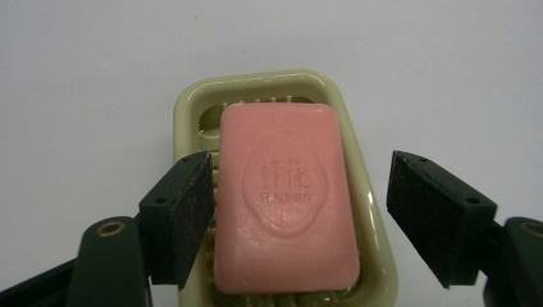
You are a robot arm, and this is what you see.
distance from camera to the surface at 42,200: 145 mm
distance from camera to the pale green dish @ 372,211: 117 mm
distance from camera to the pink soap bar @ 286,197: 103 mm
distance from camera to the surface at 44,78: 177 mm
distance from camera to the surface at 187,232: 73 mm
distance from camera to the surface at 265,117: 117 mm
